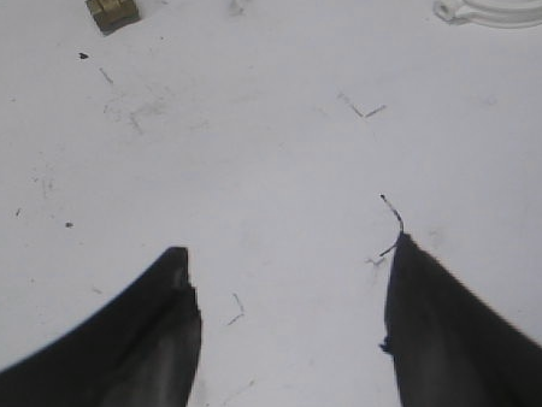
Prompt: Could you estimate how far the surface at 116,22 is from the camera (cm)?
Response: 47.0

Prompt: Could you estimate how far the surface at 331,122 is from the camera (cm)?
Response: 40.5

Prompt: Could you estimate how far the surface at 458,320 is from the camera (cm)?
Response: 9.1

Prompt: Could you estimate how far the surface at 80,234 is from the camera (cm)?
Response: 38.9

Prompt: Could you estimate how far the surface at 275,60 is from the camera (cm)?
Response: 43.5

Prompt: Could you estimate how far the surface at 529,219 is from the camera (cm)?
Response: 35.4

